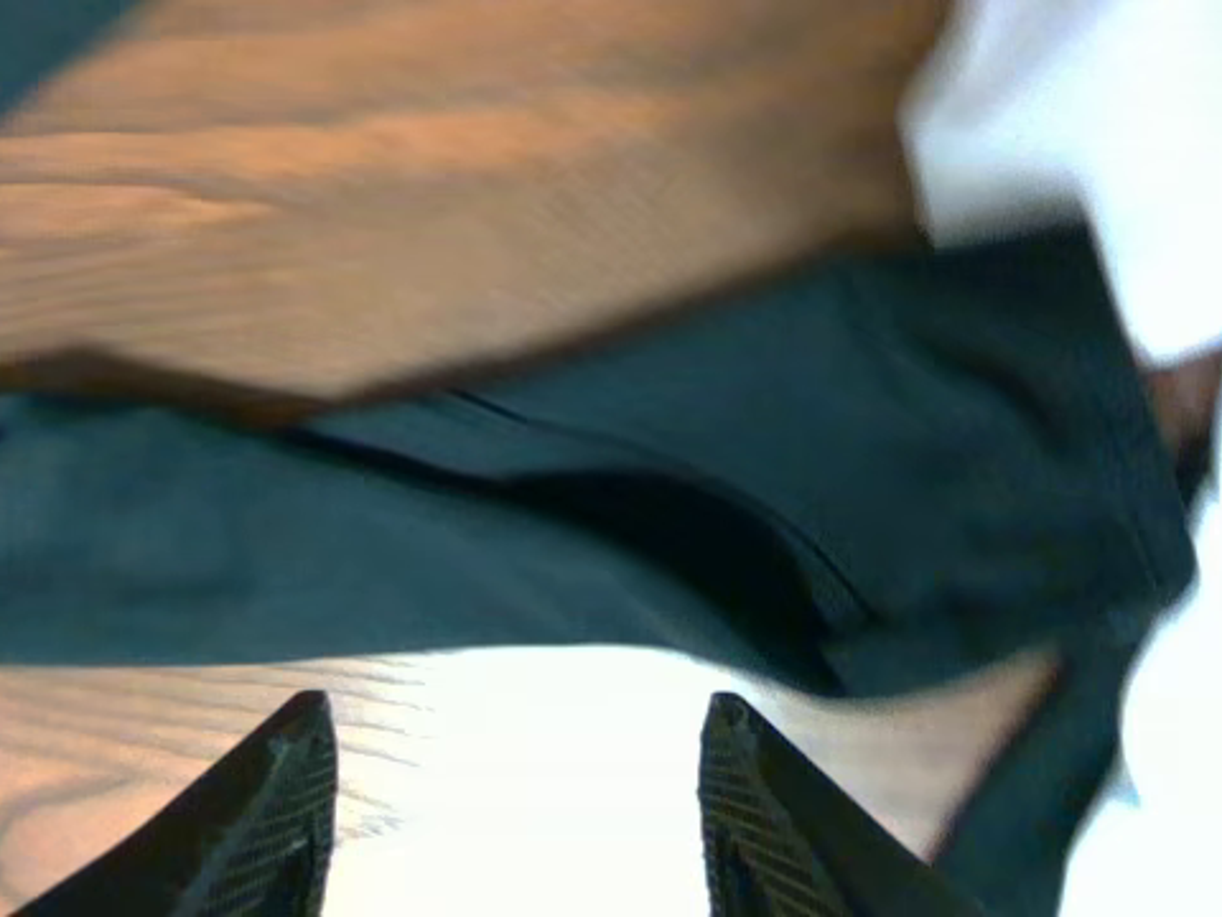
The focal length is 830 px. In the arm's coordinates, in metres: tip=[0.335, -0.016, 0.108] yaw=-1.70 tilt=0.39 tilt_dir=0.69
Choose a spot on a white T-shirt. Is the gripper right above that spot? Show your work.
White T-shirt: pixel (1141, 113)
Spot straight below the gripper: (661, 518)
Offset right in the image: about 0.090 m
Offset up in the image: about 0.089 m
Image right, in the arm's axes = (cos(yaw), sin(yaw)) = (cos(-1.70), sin(-1.70)) = (-0.129, -0.992)
Image up, in the arm's axes = (-sin(yaw), cos(yaw)) = (0.992, -0.129)
Move = offset right * image right + offset up * image up = 0.090 * (-0.129, -0.992) + 0.089 * (0.992, -0.129) = (0.077, -0.101) m
Goal = tip + move = (0.335, -0.016) + (0.077, -0.101) = (0.412, -0.117) m
Distance to move = sqrt(0.077^2 + (-0.101)^2) = 0.127 m
Lined up (within 0.02 m)? 0.127 >= 0.02, so no
